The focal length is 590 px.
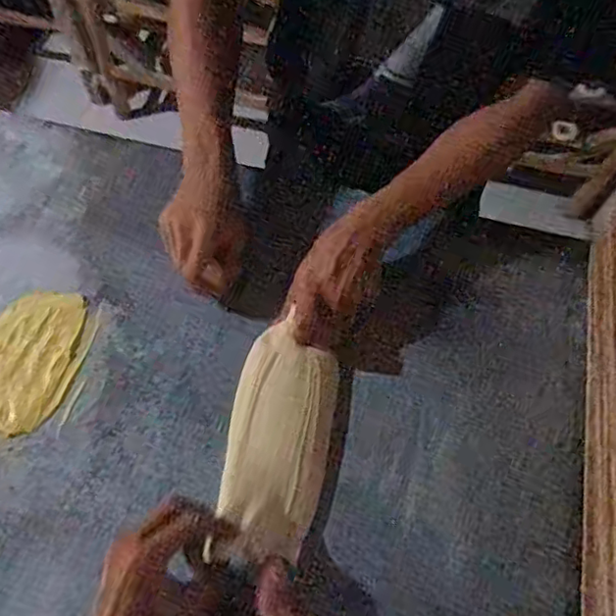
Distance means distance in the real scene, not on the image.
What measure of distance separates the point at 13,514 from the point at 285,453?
0.230 meters

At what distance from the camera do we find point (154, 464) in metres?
0.530

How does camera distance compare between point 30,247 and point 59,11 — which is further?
point 59,11

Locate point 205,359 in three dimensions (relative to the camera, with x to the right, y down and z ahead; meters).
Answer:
(-0.099, 0.050, 0.581)

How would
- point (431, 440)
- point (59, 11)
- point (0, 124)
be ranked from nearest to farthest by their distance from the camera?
point (431, 440), point (0, 124), point (59, 11)

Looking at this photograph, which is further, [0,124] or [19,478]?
[0,124]

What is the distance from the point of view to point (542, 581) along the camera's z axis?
506 millimetres

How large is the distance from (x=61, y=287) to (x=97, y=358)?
0.091 metres

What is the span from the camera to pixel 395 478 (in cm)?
54.8

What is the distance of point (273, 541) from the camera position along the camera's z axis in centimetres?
48.3

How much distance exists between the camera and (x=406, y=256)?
2.065 feet

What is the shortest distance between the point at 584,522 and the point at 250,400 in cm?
30.9

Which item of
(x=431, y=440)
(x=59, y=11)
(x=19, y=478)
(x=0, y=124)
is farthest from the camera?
(x=59, y=11)

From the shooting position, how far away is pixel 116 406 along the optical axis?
0.550 meters

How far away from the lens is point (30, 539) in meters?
0.497

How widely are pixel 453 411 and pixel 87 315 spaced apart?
372mm

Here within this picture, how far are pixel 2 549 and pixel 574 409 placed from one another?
0.518 meters

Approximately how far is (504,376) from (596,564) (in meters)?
0.180

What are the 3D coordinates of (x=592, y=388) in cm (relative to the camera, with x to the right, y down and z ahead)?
(27.0, 7.6, 56.5)

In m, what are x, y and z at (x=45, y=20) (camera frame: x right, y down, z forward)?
(-0.715, -0.784, 1.590)

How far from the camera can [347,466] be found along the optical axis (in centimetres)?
54.4

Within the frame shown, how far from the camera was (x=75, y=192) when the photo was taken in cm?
65.9

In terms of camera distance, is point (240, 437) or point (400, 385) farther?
point (400, 385)
